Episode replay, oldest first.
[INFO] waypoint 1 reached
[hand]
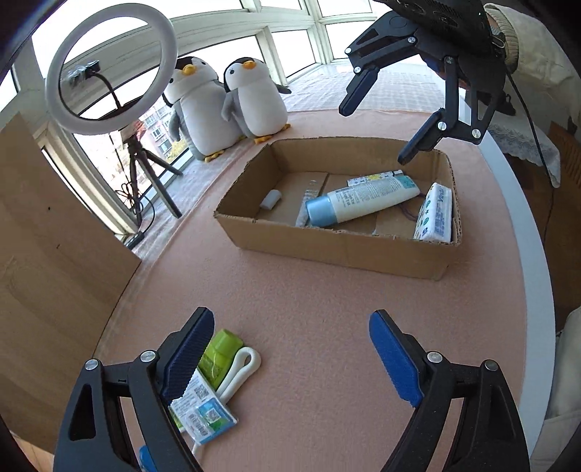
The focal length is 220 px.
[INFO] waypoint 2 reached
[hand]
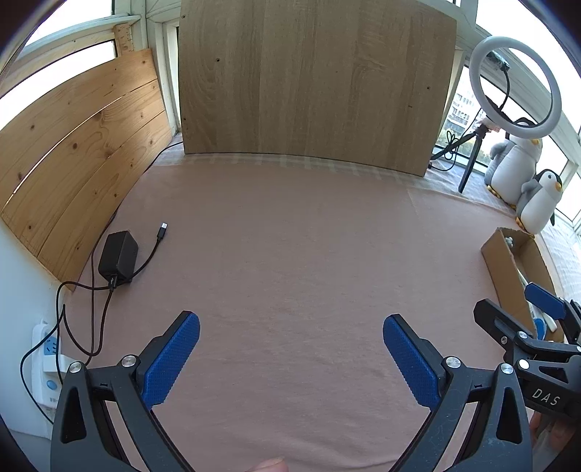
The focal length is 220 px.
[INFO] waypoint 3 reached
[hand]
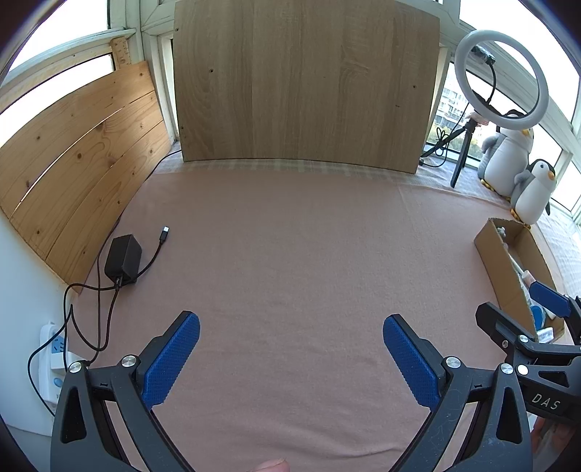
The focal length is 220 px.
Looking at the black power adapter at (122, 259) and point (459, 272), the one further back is point (459, 272).
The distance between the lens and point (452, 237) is 341 mm.
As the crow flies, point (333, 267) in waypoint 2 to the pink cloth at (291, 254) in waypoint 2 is 59 mm.
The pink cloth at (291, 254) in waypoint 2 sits 295 mm from the camera.
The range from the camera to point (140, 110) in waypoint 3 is 348 mm.
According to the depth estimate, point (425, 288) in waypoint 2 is 272 mm from the camera.
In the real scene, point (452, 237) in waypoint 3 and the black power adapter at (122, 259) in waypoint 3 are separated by 543 mm, point to point.
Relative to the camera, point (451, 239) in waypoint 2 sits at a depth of 333 mm.
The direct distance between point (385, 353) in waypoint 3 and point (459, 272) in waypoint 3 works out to 201 mm.
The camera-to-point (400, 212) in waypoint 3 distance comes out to 372 mm.
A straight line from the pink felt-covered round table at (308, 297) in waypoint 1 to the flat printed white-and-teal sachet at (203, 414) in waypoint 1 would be 164 mm long.
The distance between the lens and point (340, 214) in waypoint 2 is 344 mm.
